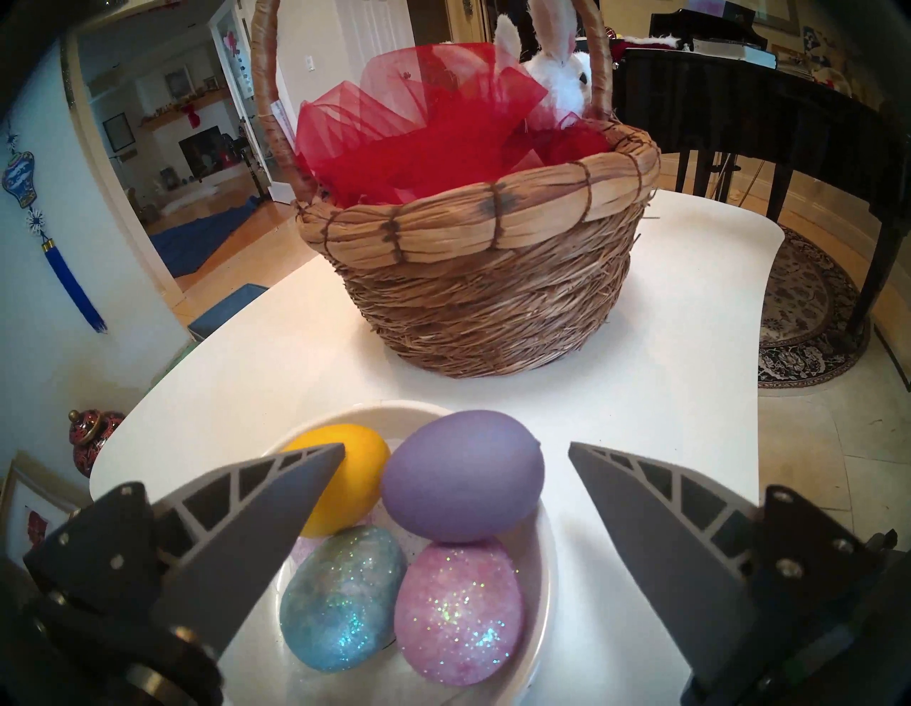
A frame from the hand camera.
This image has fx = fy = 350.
Does a band rising from the image's bottom edge touch the glittery pink egg @ (x=460, y=599) before it touches the plain purple egg @ (x=463, y=479)?
Yes.
If the photo is revealed on screen with a downward wipe, which of the plain purple egg @ (x=463, y=479) or the small bluish-grey egg @ (x=336, y=611) shows up first?
The plain purple egg.
